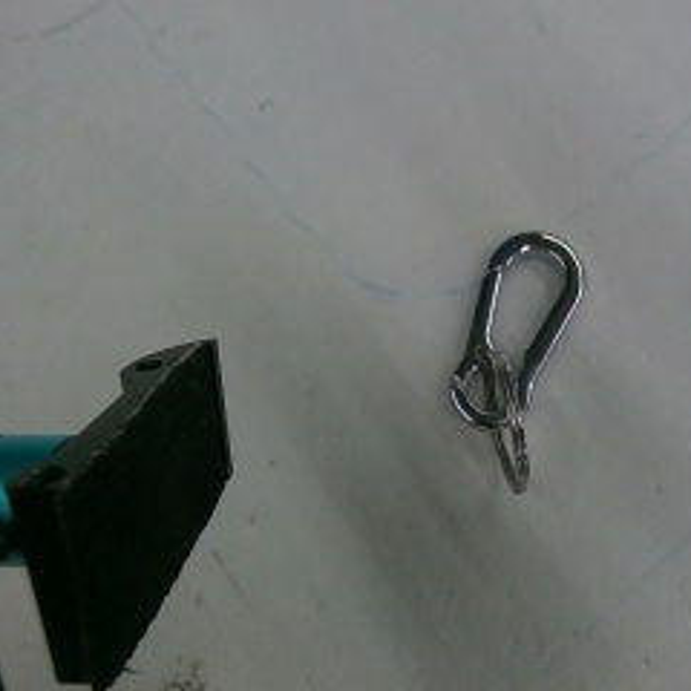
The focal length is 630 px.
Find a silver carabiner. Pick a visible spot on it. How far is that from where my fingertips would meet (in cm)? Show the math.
Where the fingertips would meet: pixel (471, 381), depth ≈ 11.2 cm
Silver carabiner: pixel (505, 387), depth ≈ 14.3 cm
Forward = object depth - fingertip depth = 14.3 - 11.2 = 3.1 cm
Right of the fingertips ≈ 1.0 cm
Down from the fingertips ≈ 0.3 cm
Straight-line distance = √(forward² + right² + down²) = √(3.1² + 1.0² + 0.3²) = 3.3 cm
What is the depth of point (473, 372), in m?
0.14
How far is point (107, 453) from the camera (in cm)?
6.7
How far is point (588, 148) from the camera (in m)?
0.15
